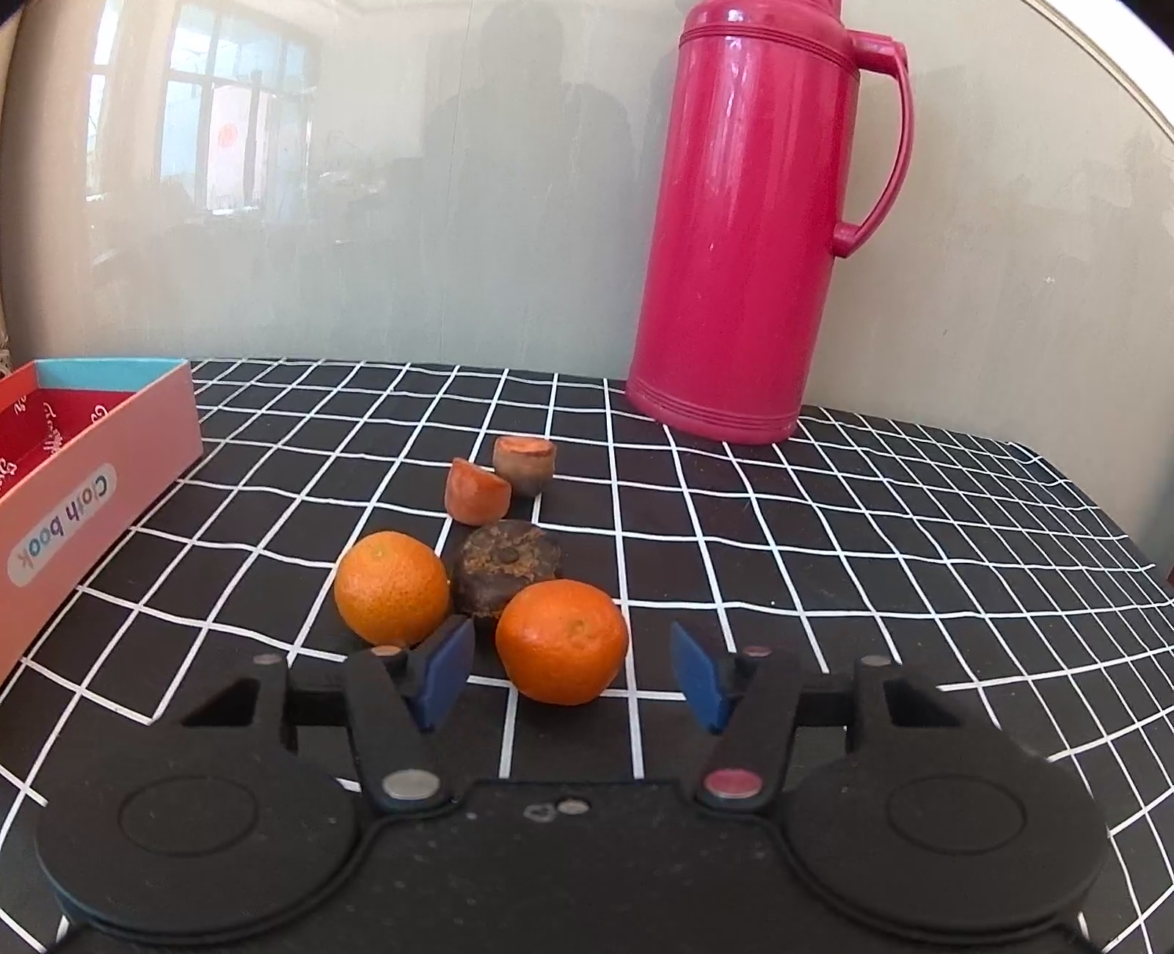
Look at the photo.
How wide is the orange at <560, 634> from the gripper's point of view? Round it.
Answer: roughly 4 cm
How far is the red flask from where the picture was taken? Round it.
Answer: roughly 30 cm
